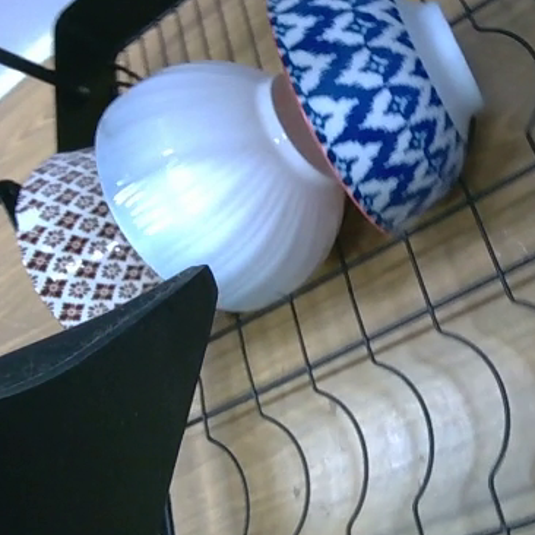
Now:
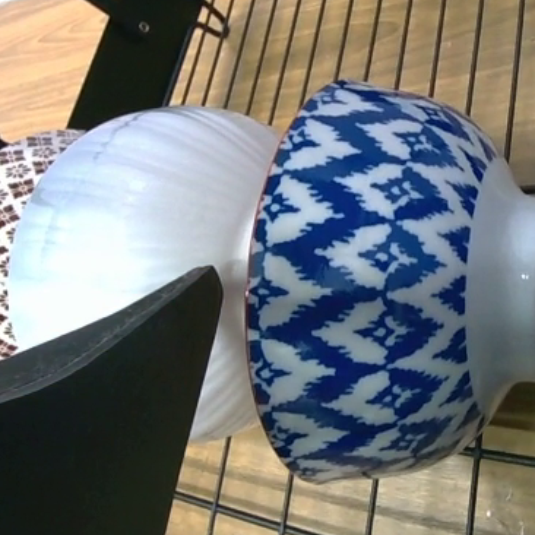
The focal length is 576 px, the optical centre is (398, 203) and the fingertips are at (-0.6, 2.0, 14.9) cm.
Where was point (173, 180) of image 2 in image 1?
[196, 107]
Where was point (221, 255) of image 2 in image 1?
[258, 139]
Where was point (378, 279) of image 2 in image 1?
[378, 79]
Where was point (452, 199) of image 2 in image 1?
[388, 18]
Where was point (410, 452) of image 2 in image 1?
[437, 175]
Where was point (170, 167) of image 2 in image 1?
[188, 101]
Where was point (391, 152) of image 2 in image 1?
[338, 8]
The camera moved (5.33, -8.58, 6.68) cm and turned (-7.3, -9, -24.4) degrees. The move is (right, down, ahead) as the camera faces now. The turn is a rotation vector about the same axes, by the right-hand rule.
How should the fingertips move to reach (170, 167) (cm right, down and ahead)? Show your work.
Same point in image 1: (188, 101)
Lens distortion: small
Without the rotation = (188, 101) rotated by (7.3, 9, 24.4) degrees = (352, -30)
Disparity in y = -30 - 167 = -197 px
Pixels from centre = -30 - 203 = -233 px
Depth = (focal length * move down - pixels from centre * move ahead) / disparity = (576 * (-8.58) - (-233) * 6.68) / (-197) = (-4942.08 - (-1556.44)) / (-197) = -3385.64 / (-197) = 17.2 cm
Right of the camera = (x - centre x) * depth / focal length = (170 - 398) * 17.2 / 576 = -6.8 cm
Down from the camera = (y - centre y) * depth / focal length = (167 - 203) * 17.2 / 576 = -1.1 cm
From the fingertips = (right, down, depth) - fingertips = (-6.8, -1.1, 17.2) - (-0.6, 2.0, 14.9) = (-6.2, -3.1, 2.3) cm
If I closed now, would that point be between the fingertips? no
